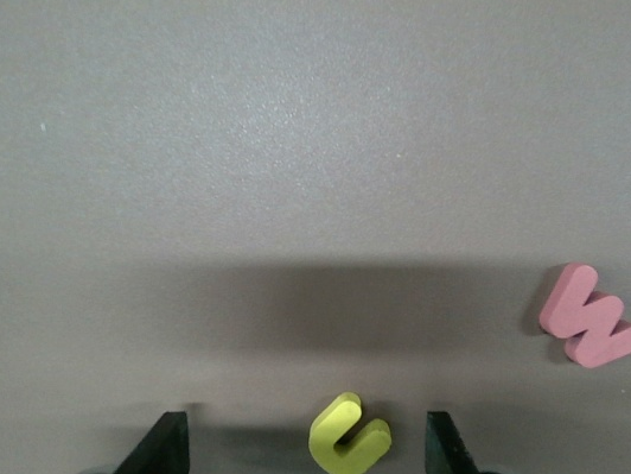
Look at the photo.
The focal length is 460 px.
**What's the distance to the surface at [189, 11] from the camera position, in cm? Reply in plain English.**
Looks like 15.2 cm.

**How far from the surface at [16, 237] is the surface at [186, 449], in cm? Reply in plain English.**
About 9.2 cm apart.

**Does the surface at [48, 132] lie beyond 40 cm of the camera? Return a boolean.**
False

**Q: distance between the surface at [189, 11] and the surface at [445, 241], in cm? Reply in plain English.**
~11.3 cm

**how far away is the surface at [16, 237] from the camera in this shot
(Unit: cm) Reply in plain English.**
That's 15.8 cm.

